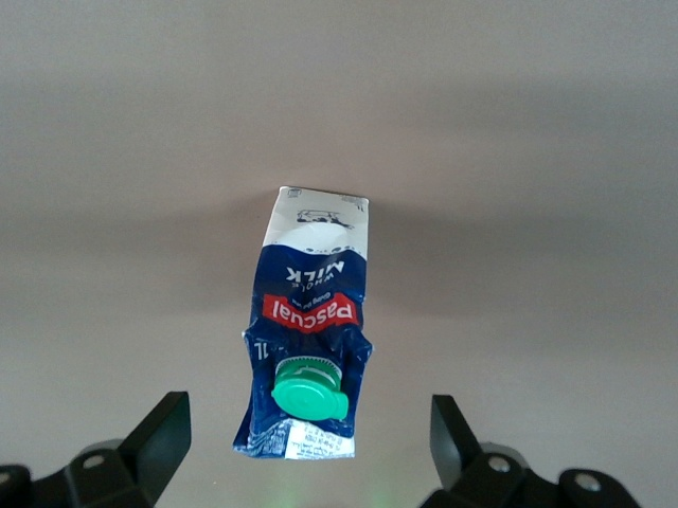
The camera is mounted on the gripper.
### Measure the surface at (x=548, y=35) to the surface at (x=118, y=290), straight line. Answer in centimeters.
about 42.0 centimeters

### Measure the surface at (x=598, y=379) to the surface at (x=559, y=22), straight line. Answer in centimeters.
about 35.9 centimeters

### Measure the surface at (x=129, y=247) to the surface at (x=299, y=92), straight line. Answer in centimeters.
about 20.8 centimeters

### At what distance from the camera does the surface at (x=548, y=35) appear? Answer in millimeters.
about 281 millimeters

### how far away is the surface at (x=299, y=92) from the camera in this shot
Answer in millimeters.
about 303 millimeters

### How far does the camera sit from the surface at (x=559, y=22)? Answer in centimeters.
about 27.7 centimeters

